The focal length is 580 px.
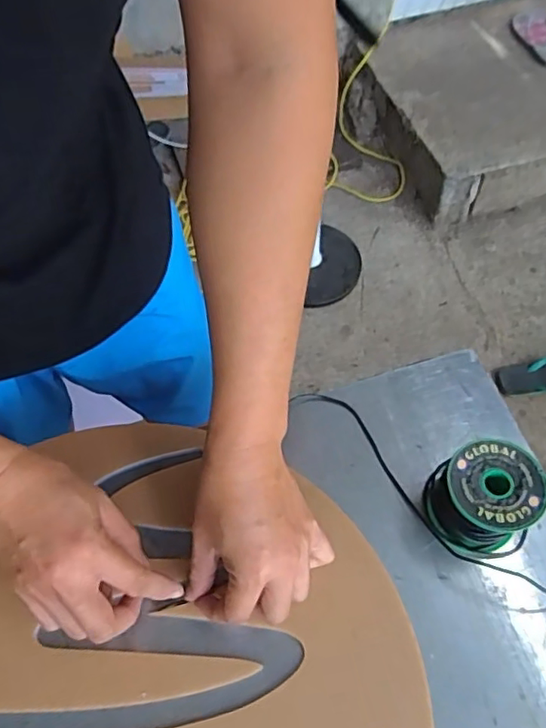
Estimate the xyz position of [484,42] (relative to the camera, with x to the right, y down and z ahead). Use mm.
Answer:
(595, -900, 1761)

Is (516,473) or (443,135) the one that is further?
(443,135)

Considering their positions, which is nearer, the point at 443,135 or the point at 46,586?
the point at 46,586

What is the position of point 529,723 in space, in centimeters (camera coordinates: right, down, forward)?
(18.0, 25.4, 39.9)

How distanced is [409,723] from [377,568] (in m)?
0.108

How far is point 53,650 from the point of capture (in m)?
0.420

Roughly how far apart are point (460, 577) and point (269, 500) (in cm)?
17.2

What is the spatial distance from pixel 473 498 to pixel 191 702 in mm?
253

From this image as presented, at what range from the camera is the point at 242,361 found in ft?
1.248

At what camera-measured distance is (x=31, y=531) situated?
37.4 cm

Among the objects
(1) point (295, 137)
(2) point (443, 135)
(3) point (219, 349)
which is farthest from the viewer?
(2) point (443, 135)

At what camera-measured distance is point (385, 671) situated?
410mm

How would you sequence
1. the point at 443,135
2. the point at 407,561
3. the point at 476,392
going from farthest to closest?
the point at 443,135, the point at 476,392, the point at 407,561

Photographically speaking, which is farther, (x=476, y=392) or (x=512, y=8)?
(x=512, y=8)

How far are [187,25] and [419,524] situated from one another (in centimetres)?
38.3

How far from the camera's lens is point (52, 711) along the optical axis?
0.397 metres

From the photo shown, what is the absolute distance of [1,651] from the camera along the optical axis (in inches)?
16.50

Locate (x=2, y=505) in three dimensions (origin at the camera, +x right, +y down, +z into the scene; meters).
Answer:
(-0.185, 0.098, 0.382)

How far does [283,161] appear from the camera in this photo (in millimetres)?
342

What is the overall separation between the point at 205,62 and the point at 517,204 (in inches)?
59.30

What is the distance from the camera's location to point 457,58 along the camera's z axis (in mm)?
1708

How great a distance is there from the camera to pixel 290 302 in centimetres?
38.2

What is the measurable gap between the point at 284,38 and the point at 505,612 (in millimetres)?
412
